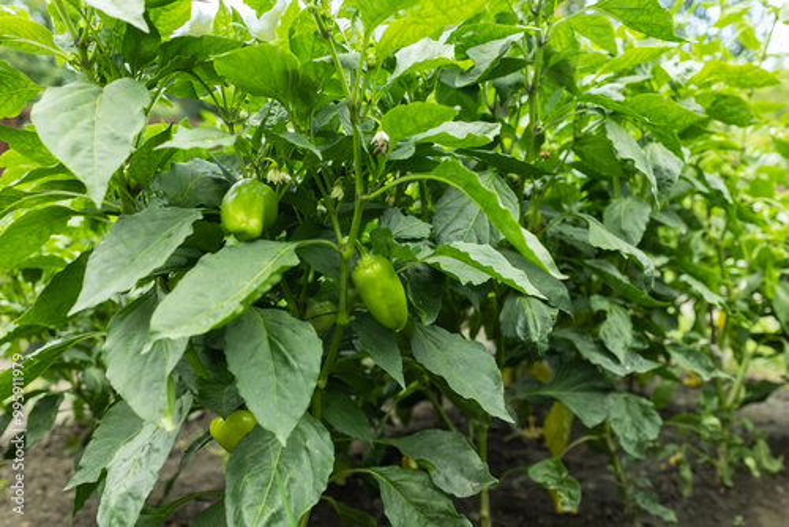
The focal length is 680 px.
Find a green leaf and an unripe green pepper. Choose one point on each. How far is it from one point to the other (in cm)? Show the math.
Green leaf: at (221, 287), depth ~ 55.5 cm
Unripe green pepper: at (381, 291), depth ~ 65.6 cm
Difference across the image ~ 12.8 cm
Depth difference = 65.6 - 55.5 = 10.1 cm
Straight-line distance = sqrt(difference across the image**2 + depth difference**2) = sqrt(12.8**2 + 10.1**2) = 16.3 cm
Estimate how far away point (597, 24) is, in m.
0.844
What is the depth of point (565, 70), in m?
0.900
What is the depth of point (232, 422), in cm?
72.2
